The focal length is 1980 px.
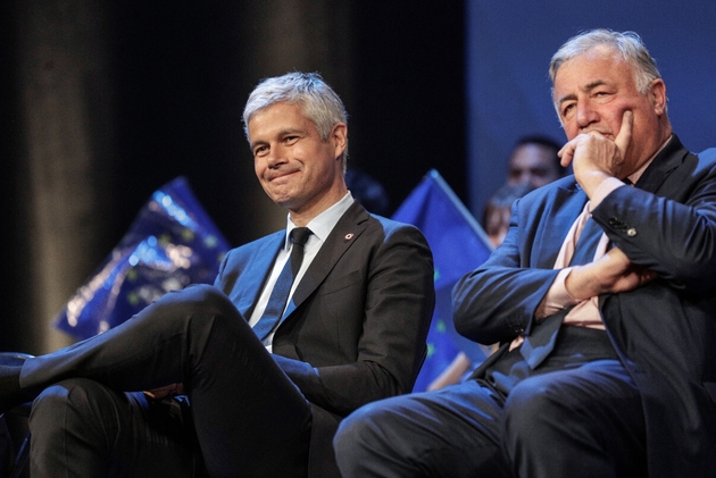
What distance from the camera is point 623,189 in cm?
396

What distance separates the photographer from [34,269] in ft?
29.7

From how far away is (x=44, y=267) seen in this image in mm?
9070

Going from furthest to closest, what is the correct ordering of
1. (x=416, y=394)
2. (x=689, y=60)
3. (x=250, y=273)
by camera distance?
(x=689, y=60), (x=250, y=273), (x=416, y=394)

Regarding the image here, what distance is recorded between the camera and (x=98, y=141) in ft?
30.0

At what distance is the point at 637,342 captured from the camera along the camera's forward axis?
12.8 ft

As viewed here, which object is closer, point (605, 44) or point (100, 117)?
point (605, 44)

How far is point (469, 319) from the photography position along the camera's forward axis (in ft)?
14.4

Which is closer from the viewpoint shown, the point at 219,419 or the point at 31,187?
the point at 219,419

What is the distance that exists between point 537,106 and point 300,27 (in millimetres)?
1165

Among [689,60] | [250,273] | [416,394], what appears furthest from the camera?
[689,60]

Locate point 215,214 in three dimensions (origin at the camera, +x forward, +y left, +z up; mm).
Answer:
(9266, 669, 117)

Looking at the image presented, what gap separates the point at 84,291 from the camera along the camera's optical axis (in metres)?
8.87

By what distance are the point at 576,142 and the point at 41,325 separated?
508 centimetres

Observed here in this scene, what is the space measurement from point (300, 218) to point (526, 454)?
2.06 metres

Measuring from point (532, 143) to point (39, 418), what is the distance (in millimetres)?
4905

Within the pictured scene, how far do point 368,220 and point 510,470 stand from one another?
1.42 metres

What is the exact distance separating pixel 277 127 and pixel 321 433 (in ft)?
4.16

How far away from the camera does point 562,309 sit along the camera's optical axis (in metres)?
4.19

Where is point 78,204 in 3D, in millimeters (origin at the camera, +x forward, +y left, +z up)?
(9141, 1291, 158)

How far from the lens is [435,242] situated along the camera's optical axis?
28.5 feet

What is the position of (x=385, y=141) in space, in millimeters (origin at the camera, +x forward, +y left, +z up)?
(9023, -127, 446)

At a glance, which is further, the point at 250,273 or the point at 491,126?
the point at 491,126
